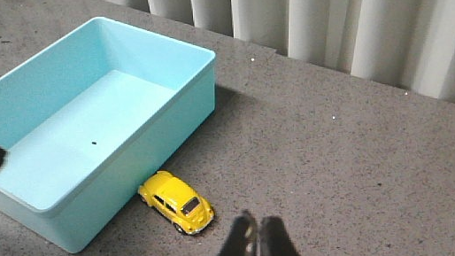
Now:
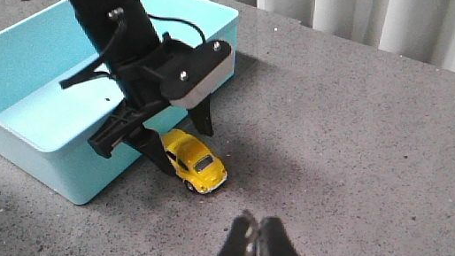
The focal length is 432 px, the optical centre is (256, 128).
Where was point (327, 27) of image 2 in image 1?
[301, 54]
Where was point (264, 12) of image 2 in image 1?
[240, 42]
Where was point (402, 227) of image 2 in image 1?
[378, 255]
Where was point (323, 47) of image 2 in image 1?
[298, 76]
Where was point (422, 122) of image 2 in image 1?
[394, 148]
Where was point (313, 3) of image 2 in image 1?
[287, 32]
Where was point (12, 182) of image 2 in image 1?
[8, 234]
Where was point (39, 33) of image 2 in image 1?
[23, 83]
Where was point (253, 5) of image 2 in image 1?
[230, 35]
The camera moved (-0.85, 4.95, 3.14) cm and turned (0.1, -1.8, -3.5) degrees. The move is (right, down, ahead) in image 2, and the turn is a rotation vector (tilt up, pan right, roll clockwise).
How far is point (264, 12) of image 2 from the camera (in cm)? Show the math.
Same point in image 1: (240, 42)
Lens distortion: small
Corrected for the turn = (240, 42) rotated by (-0.1, 1.8, 3.5) degrees = (259, 42)
Shift in y = 42 - 12 = 30 px
Pixels from centre = 42 - 128 = -86 px
Depth = (focal length * move down - pixels from centre * move ahead) / shift = (432 * 4.95 - (-86) * 3.14) / 30 = (2138.4 - (-270.04)) / 30 = 2408.44 / 30 = 80.3 cm
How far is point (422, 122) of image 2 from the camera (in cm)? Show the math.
Same point in image 1: (394, 148)
Lens distortion: small
Corrected for the turn = (394, 148) rotated by (-0.1, 1.8, 3.5) degrees = (408, 158)
Shift in y = 158 - 122 = 36 px
Pixels from centre = 158 - 128 = 30 px
Depth = (focal length * move down - pixels from centre * move ahead) / shift = (432 * 4.95 - 30 * 3.14) / 36 = (2138.4 - 94.2) / 36 = 2044.2 / 36 = 56.8 cm
